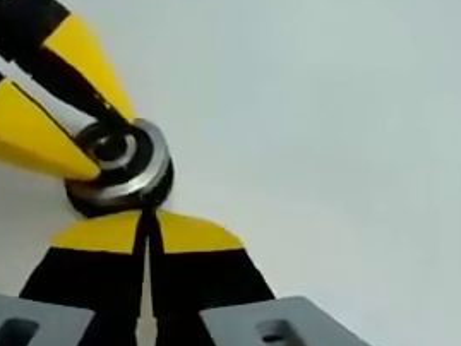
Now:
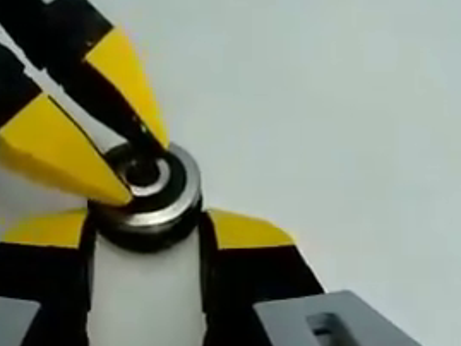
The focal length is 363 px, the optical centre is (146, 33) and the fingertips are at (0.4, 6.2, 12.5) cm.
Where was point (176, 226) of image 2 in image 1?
[146, 195]
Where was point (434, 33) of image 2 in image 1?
out of view
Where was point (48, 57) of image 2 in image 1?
[13, 48]
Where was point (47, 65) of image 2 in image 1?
[15, 57]
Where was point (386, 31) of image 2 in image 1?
out of view
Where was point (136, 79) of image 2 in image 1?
[94, 59]
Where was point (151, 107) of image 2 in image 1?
[112, 84]
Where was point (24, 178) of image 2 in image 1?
[1, 164]
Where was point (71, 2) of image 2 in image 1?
out of view
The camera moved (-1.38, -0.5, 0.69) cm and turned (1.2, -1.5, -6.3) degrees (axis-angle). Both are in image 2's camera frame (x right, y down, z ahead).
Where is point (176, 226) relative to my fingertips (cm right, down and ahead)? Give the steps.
In image 1: (146, 195)
Lens distortion: too large to triangulate
Estimated depth ~ 11.2 cm
Right of the camera ~ 1.0 cm
Down from the camera ~ 6.6 cm
From the fingertips = (right, down, depth) - fingertips = (1.0, 6.6, 11.2) - (0.4, 6.2, 12.5) = (0.6, 0.4, -1.3) cm
If I closed now, would that point be between the fingertips? yes
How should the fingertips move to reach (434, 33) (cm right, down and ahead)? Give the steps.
In image 1: out of view, so can't triangulate
Estimated depth ~ 22.1 cm
Right of the camera ~ 22.8 cm
Down from the camera ~ 0.0 cm
From the fingertips = (right, down, depth) - fingertips = (22.8, 0.0, 22.1) - (0.4, 6.2, 12.5) = (22.4, -6.2, 9.6) cm
If I closed now, would that point be between the fingertips? no
